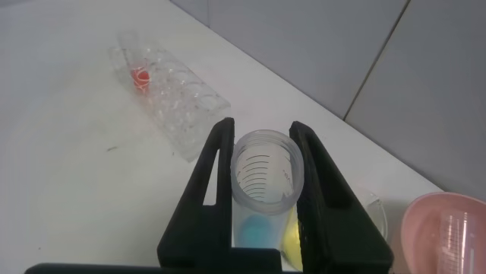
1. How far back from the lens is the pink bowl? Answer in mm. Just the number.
292
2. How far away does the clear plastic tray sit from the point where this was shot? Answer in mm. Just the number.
439
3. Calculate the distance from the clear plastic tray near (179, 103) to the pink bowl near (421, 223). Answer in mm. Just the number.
393
